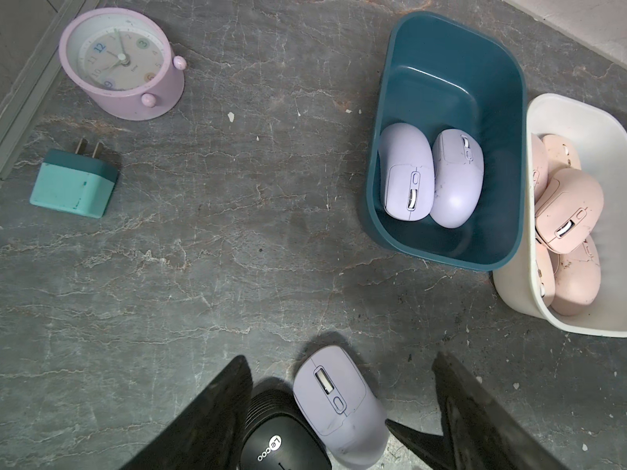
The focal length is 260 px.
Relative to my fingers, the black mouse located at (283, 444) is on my left.
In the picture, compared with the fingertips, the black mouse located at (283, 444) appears lower.
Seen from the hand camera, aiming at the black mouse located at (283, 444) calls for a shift down.
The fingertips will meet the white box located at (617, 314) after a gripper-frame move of 30.6 centimeters right, 12.9 centimeters down and 15.7 centimeters forward.
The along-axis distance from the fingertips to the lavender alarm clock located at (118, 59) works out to 22.0 centimeters.
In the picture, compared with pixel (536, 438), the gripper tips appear higher.
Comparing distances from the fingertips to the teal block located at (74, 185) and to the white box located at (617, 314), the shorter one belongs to the teal block.
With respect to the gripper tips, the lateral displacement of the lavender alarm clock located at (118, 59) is 20.9 centimeters left.
